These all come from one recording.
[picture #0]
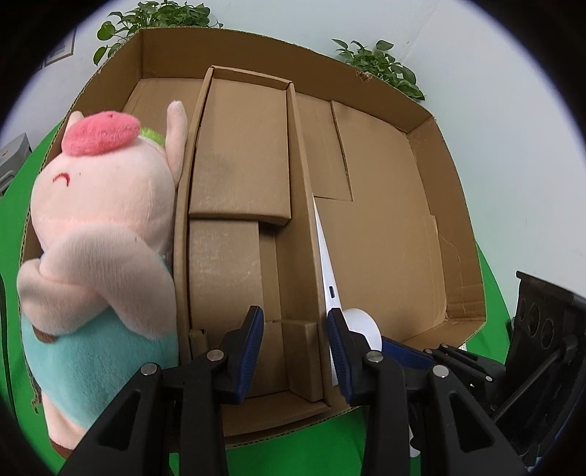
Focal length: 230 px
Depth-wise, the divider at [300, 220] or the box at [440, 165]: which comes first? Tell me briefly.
Going with the divider.

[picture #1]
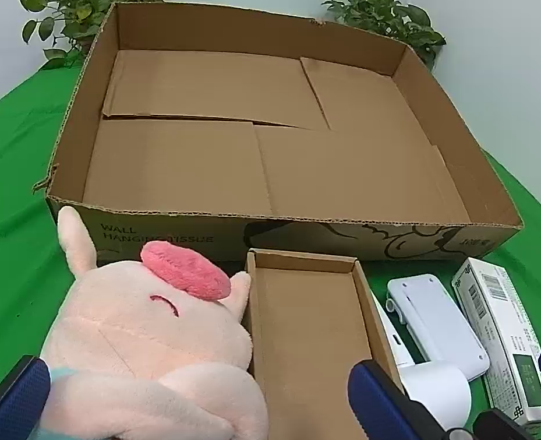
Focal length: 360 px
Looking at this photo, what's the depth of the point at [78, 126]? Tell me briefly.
The depth is 27 centimeters.

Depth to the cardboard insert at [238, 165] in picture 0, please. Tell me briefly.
The camera is 14 centimeters from the cardboard insert at [238, 165] in picture 0.

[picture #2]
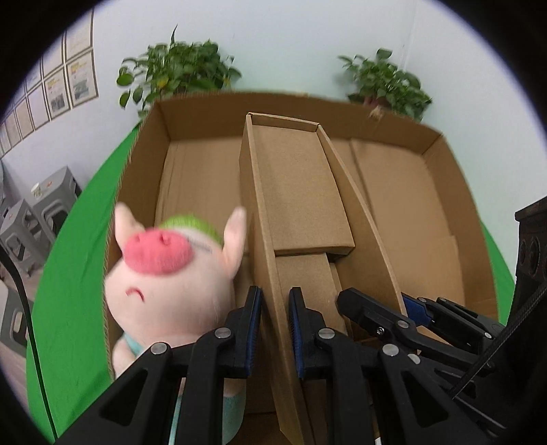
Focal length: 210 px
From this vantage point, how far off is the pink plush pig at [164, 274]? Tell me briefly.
Close to 10 centimeters.

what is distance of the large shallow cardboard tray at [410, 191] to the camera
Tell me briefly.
27 centimeters or so.

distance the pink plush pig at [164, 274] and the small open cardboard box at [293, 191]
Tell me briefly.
I'd say 11 centimeters.

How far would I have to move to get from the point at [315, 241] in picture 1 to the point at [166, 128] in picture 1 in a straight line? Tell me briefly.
About 19 centimeters.

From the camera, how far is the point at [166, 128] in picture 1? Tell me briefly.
Its depth is about 34 centimeters.

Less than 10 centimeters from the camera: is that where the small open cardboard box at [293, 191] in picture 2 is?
no

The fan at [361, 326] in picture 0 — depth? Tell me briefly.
15 centimeters from the camera.

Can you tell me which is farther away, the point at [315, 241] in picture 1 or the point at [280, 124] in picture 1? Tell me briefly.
The point at [280, 124] in picture 1.

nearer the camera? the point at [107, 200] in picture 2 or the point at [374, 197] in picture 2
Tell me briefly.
That's the point at [374, 197] in picture 2.

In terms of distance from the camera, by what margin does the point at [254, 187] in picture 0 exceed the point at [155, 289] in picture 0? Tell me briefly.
Roughly 7 centimeters.

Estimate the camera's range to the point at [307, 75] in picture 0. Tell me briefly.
Roughly 22 centimeters.

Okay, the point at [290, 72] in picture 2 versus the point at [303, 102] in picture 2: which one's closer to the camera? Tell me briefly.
That would be the point at [303, 102] in picture 2.

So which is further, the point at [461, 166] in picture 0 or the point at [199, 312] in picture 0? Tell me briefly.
The more distant is the point at [461, 166] in picture 0.

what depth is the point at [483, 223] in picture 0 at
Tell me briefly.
About 54 centimeters.

